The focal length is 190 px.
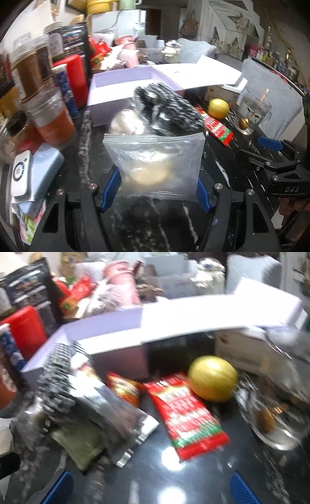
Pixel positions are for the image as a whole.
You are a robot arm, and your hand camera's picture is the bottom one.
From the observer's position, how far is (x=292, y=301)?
0.739ft

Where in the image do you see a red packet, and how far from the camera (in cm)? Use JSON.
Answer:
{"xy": [186, 413], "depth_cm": 21.4}

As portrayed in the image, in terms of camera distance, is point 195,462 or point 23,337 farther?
point 23,337

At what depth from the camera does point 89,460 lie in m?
0.182

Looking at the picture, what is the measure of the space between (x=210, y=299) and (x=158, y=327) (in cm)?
18.5

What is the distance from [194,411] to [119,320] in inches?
13.19

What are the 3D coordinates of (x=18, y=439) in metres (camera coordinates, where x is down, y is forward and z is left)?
(0.085, 0.229, 0.213)

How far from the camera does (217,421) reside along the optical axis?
21.2 cm

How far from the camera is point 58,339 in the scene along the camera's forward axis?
16.86 inches

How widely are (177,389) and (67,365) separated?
0.463ft

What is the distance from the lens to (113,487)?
6.32 inches

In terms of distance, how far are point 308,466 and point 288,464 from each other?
28 millimetres

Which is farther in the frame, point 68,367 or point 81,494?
point 68,367

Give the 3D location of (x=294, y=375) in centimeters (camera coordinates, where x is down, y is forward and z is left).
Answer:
(-0.7, 11.6, -10.5)

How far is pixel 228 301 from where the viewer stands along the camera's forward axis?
14.30 inches

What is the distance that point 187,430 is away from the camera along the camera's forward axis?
19.5 centimetres

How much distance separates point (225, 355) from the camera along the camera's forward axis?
29.1cm
